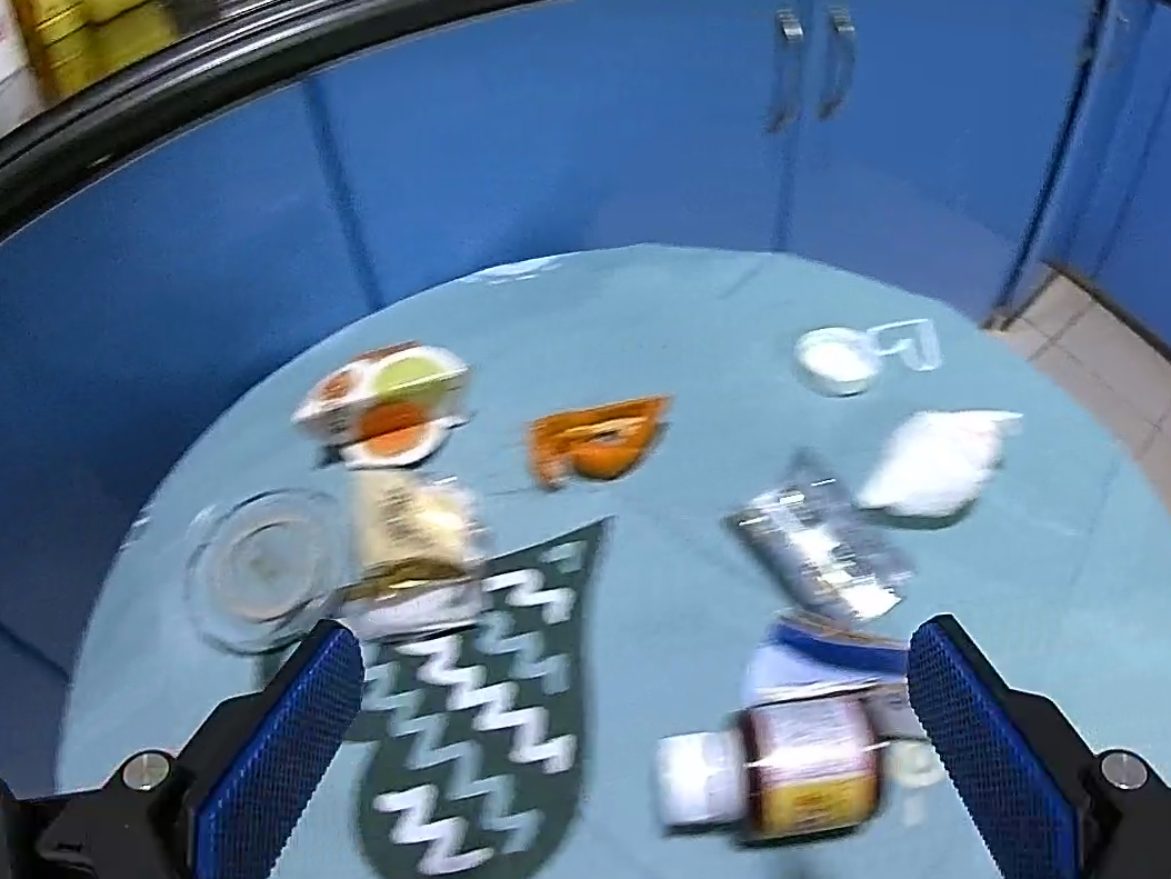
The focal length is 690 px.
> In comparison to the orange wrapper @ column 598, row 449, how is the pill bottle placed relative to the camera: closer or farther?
closer
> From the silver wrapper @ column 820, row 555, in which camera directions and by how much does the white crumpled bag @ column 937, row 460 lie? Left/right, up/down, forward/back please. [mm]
right by 55, up by 38, forward by 5
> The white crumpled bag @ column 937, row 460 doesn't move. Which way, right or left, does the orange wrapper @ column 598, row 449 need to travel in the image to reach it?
right
